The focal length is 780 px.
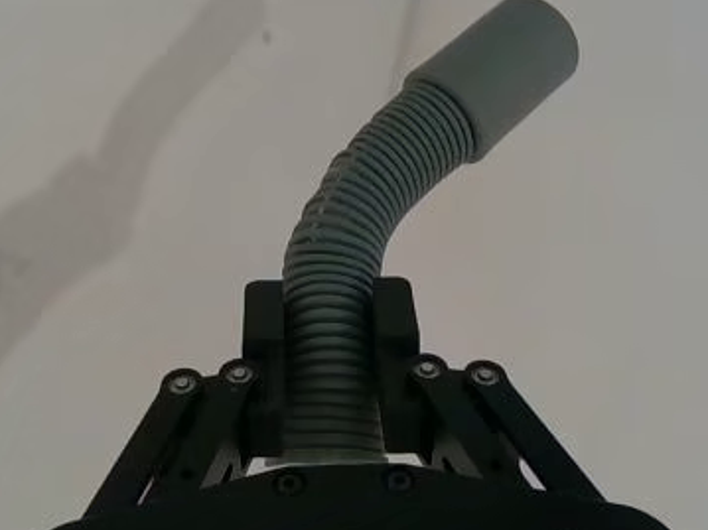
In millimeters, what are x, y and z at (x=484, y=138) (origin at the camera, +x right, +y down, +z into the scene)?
(30, -29, 180)

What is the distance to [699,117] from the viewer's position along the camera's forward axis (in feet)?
1.505

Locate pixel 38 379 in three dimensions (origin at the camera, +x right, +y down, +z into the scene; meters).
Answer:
(-0.090, 0.032, 0.216)

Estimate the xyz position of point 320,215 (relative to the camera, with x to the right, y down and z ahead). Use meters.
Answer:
(-0.008, -0.011, 0.169)

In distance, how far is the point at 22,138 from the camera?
0.651 ft

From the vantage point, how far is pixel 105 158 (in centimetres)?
22.3

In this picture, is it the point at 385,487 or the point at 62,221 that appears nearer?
the point at 385,487

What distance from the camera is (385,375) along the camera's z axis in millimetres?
154

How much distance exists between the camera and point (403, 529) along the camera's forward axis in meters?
0.109

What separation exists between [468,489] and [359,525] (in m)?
0.018

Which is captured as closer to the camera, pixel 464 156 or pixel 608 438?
pixel 464 156

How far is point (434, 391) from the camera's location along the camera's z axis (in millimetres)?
149

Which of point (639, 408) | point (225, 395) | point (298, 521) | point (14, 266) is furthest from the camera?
point (639, 408)

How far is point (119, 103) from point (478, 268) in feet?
0.961

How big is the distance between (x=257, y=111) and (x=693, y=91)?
0.300 m

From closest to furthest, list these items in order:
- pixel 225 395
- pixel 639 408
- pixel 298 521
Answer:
1. pixel 298 521
2. pixel 225 395
3. pixel 639 408

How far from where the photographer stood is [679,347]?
44.0 centimetres

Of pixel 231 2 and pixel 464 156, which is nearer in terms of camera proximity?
pixel 464 156

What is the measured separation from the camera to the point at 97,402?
23.6 cm

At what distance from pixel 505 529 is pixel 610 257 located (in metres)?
0.379

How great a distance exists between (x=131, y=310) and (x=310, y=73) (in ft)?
0.394

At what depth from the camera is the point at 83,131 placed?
0.215 m

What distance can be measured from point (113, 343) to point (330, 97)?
138 millimetres
